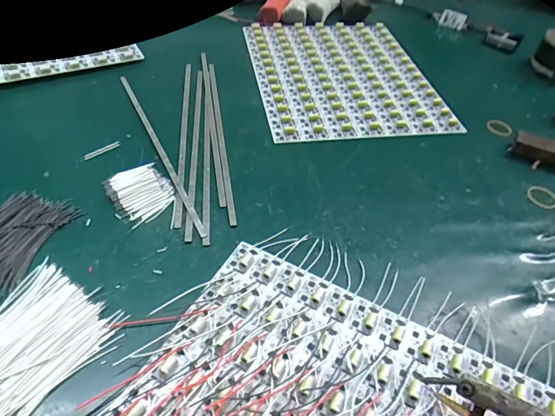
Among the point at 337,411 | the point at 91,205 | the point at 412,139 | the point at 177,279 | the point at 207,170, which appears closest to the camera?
the point at 337,411

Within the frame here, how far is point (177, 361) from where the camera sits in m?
0.29

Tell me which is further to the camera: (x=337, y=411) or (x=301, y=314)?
(x=301, y=314)

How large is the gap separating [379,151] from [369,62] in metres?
0.21

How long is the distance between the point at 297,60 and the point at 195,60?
0.493ft

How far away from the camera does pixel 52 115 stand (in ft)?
1.59

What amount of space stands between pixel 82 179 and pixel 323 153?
0.26 m

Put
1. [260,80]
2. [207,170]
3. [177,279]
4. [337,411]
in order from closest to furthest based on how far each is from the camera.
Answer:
[337,411]
[177,279]
[207,170]
[260,80]

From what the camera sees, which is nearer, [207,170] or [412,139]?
[207,170]

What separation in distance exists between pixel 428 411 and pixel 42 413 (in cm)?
25.5

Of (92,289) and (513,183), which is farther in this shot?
(513,183)

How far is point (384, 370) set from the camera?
0.977ft

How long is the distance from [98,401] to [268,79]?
1.455 feet

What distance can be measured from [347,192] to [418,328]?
161 millimetres

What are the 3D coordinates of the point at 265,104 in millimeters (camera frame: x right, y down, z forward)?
(-15, -135, 539)

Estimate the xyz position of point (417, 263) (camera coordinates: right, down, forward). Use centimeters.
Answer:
(12.7, 5.0, 37.8)

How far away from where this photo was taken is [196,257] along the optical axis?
363mm

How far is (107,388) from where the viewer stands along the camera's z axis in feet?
0.93

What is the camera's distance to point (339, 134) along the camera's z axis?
0.51 meters

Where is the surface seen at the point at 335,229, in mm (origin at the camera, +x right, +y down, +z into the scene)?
(56, 21, 398)

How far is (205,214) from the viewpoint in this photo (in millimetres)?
397

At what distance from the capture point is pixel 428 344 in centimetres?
31.8

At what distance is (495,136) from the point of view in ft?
1.85
